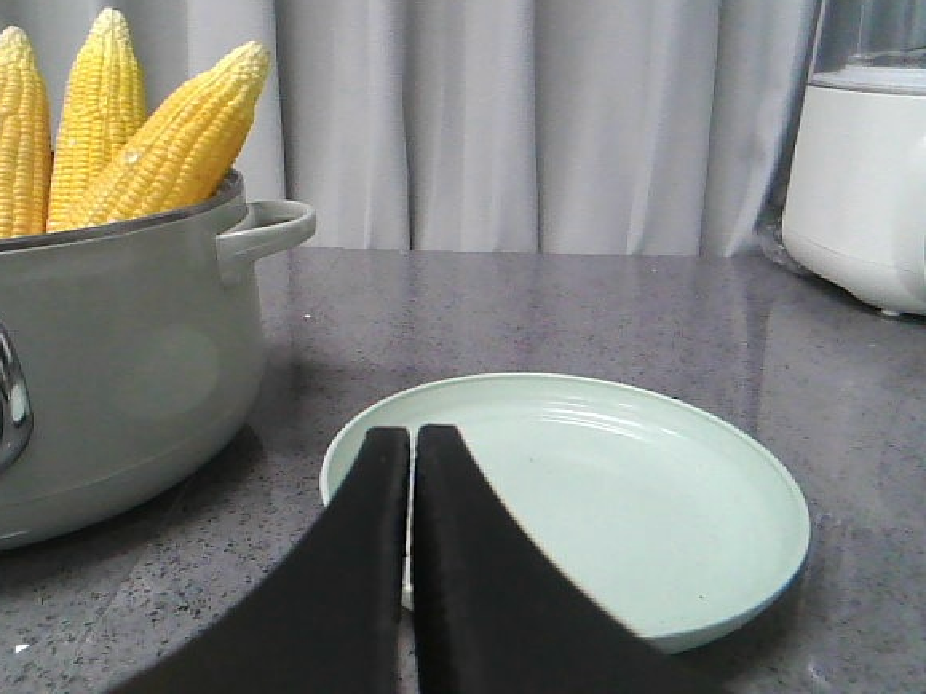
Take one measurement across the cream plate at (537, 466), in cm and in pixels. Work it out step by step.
Physical span ≈ 19.8 cm
Endpoints: (384, 400), (791, 577)
Apparent span = √((791 - 384)² + (577 - 400)²) = 444 px
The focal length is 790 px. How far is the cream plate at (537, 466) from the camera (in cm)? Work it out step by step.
Depth = focal length × physical span / apparent span = 790 × 19.8 / 444 = 35.2 cm
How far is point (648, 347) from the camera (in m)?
0.550
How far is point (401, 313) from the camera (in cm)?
61.6
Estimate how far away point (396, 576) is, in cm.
7.9
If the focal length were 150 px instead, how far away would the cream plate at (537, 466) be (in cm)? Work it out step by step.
Depth = focal length × physical span / apparent span = 150 × 19.8 / 444 = 6.7 cm
